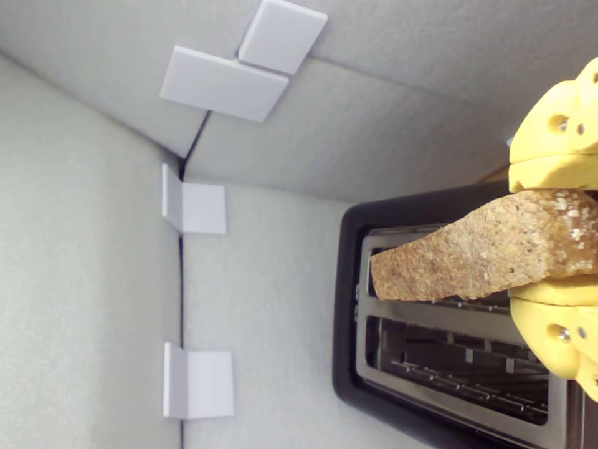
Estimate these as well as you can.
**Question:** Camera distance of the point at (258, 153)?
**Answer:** 596 mm

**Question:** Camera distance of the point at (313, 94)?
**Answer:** 512 mm

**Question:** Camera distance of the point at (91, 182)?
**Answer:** 443 mm

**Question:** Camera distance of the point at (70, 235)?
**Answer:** 401 mm

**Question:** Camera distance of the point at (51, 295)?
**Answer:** 363 mm

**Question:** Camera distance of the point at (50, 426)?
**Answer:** 324 mm

